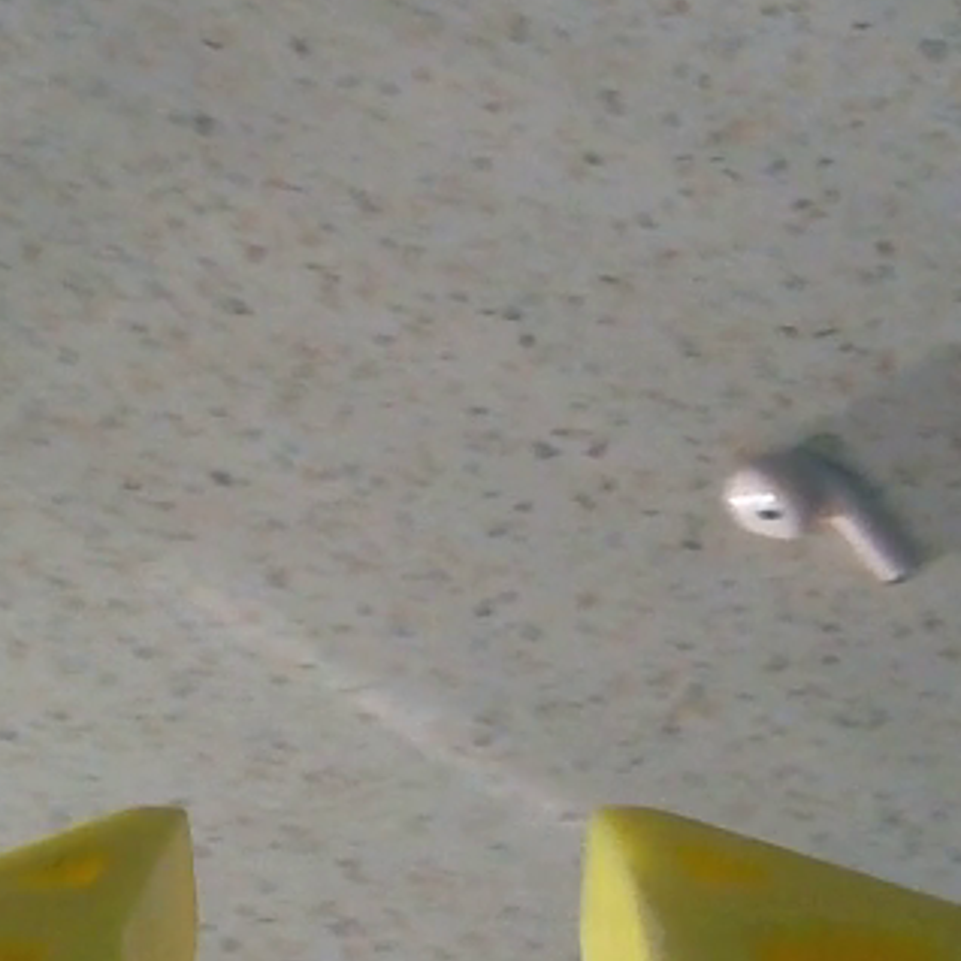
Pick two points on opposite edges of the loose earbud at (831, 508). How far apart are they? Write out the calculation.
Actual size ~ 3.2 cm
Endpoints: (732, 472), (911, 538)
Size in the image = sqrt((911 - 732)**2 + (538 - 472)**2) = 191 px
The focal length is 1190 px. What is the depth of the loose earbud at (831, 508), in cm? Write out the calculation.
Distance from the camera = focal length * actual size / size in the image = 1190 * 3.2 / 191 = 19.9 cm
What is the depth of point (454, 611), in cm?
23.8
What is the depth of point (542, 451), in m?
0.227
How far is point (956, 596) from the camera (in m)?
0.201
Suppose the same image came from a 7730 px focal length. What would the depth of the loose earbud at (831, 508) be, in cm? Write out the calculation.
Distance from the camera = focal length * actual size / size in the image = 7730 * 3.2 / 191 = 129.5 cm
